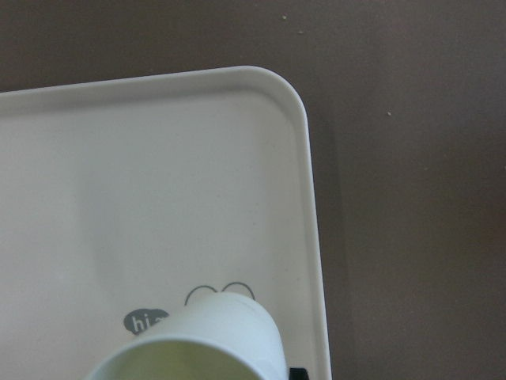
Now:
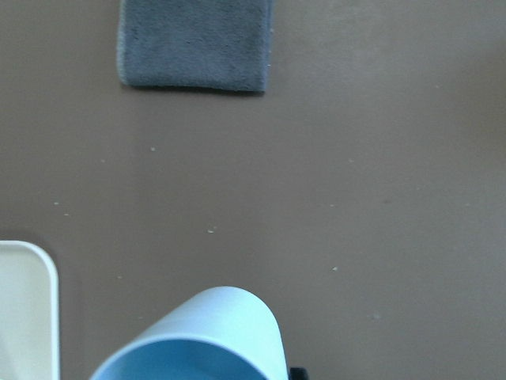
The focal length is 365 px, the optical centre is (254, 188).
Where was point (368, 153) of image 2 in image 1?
out of view
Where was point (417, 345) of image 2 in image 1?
out of view
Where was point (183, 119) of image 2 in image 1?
out of view
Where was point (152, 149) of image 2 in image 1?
out of view
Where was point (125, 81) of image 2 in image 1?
out of view
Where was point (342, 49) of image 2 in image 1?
out of view
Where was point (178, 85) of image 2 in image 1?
out of view
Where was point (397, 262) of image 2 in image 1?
out of view
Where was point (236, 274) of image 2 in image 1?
out of view
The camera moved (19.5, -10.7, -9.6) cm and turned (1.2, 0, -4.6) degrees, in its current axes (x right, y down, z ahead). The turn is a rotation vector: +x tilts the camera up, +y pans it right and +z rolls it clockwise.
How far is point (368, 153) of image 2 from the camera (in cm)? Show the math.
Match in image 1: out of view, so can't triangulate
Depth by eye ≈ 29.9 cm
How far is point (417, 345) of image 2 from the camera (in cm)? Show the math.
Match in image 1: out of view, so can't triangulate
Depth by eye ≈ 29.2 cm
